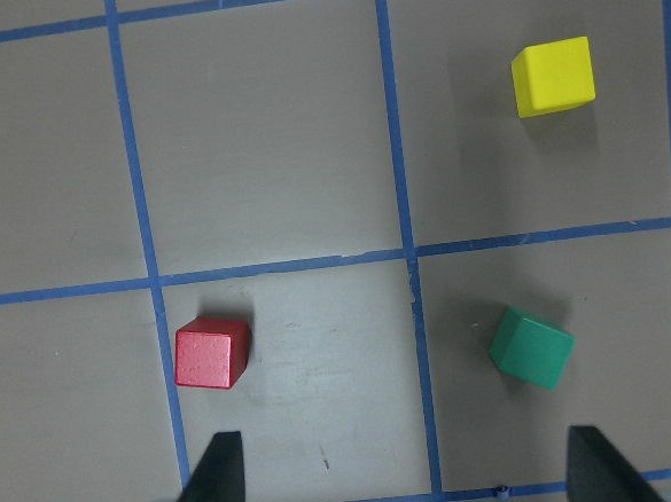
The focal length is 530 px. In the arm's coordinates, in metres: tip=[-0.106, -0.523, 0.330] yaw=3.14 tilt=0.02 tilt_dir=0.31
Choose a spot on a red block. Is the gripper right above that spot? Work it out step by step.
Red block: pixel (212, 345)
Going straight down, the gripper lands at: (383, 269)
Error right in the image ≈ -0.147 m
Error up in the image ≈ -0.055 m
Image right, in the arm's axes = (cos(yaw), sin(yaw)) = (cos(3.14), sin(3.14)) = (-1.000, 0.002)
Image up, in the arm's axes = (-sin(yaw), cos(yaw)) = (-0.002, -1.000)
Move = error right × image right + error up × image up = -0.147 × (-1.000, 0.002) + (-0.055) × (-0.002, -1.000) = (0.147, 0.055) m
Target = tip + move = (-0.106, -0.523) + (0.147, 0.055) = (0.041, -0.468) m
Distance to move = √(0.147² + 0.055²) = 0.157 m
Lined up (within 0.02 m)? 0.157 ≥ 0.02, so no
